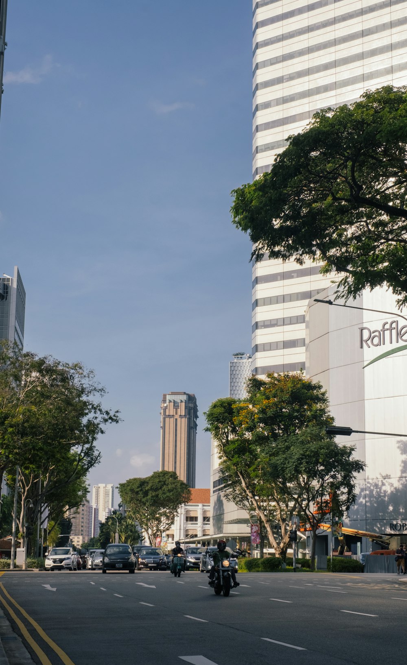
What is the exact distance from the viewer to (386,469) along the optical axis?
60.1 metres

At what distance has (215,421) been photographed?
53.6m

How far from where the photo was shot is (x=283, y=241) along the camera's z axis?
22.6 meters

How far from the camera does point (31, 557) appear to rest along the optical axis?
179ft

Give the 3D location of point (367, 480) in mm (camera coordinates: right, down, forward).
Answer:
(13566, 12271, 61188)

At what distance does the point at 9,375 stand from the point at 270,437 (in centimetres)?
1746

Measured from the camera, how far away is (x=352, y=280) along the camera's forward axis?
23469 mm

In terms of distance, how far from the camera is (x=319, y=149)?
20.8 meters

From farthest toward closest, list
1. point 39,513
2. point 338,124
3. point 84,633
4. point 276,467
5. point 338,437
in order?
point 338,437 > point 39,513 > point 276,467 > point 338,124 > point 84,633

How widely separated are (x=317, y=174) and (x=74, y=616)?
542 inches

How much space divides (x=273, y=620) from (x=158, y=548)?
37784mm

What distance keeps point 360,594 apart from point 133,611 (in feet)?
25.9

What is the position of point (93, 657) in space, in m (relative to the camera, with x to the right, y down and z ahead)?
(-1.37, 4.08, 9.28)

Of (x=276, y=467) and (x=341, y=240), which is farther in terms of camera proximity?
(x=276, y=467)

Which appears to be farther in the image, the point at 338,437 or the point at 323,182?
the point at 338,437

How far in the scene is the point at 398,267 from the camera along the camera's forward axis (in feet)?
69.2

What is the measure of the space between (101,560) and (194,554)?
23.5 ft

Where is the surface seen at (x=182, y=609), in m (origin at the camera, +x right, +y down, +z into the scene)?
(-0.45, 6.00, 16.05)

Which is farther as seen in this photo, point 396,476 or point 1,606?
point 396,476

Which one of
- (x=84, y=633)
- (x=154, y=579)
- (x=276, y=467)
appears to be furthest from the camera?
(x=276, y=467)

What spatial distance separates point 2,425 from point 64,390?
855 centimetres

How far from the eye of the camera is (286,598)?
19.1 meters

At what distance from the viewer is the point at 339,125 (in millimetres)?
20219
